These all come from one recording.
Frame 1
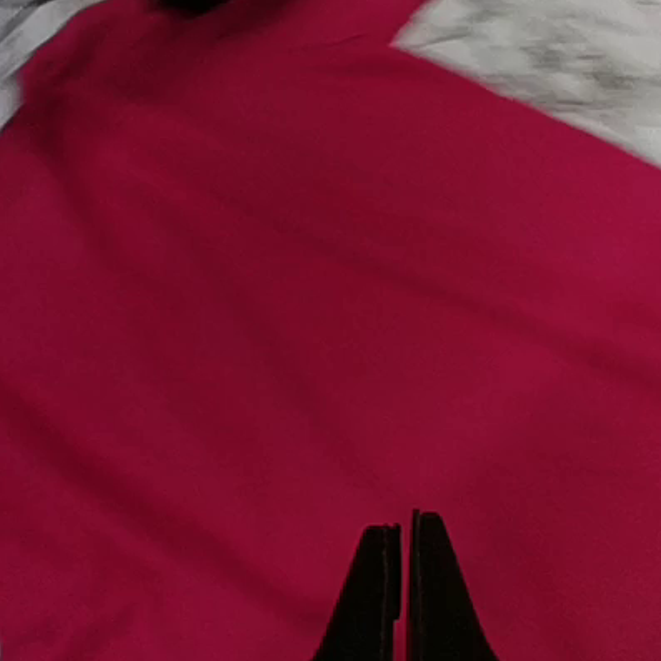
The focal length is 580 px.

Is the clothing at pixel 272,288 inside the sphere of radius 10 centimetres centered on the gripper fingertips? no
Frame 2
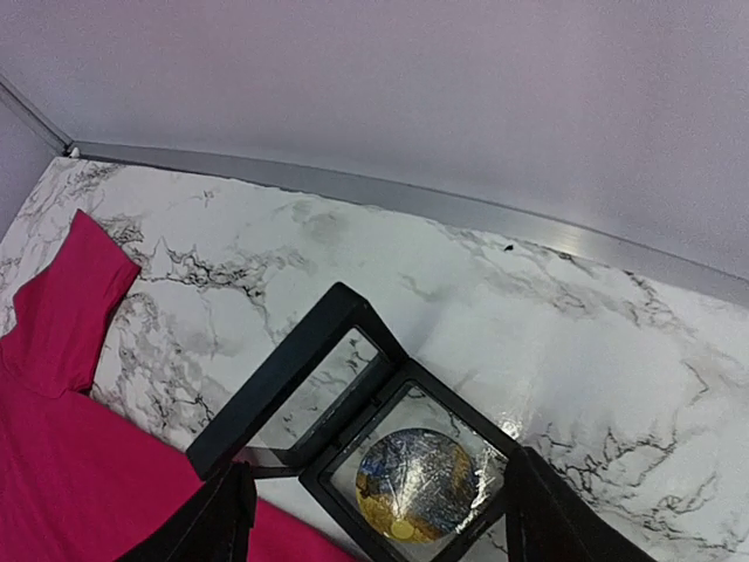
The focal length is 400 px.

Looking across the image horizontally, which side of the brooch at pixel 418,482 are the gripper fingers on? left
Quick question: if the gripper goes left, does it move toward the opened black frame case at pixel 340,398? yes
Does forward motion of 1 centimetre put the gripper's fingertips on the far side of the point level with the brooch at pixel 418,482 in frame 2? no
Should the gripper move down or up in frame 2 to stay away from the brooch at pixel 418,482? up
